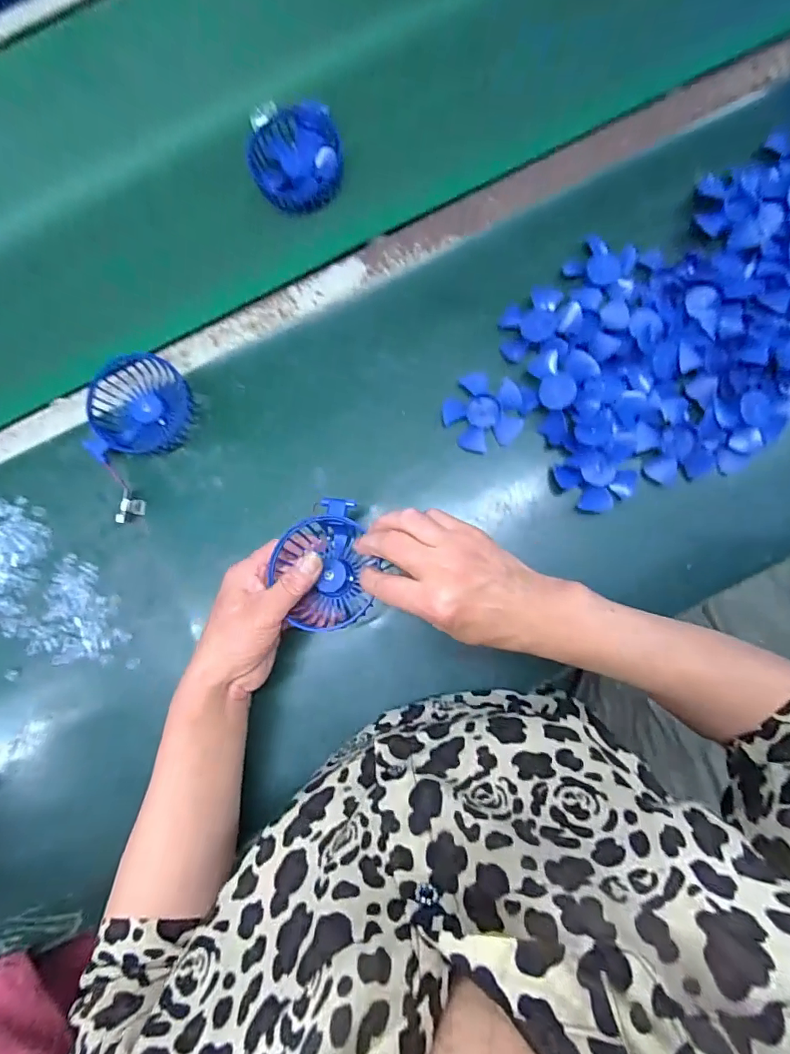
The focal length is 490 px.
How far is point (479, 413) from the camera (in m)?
0.444
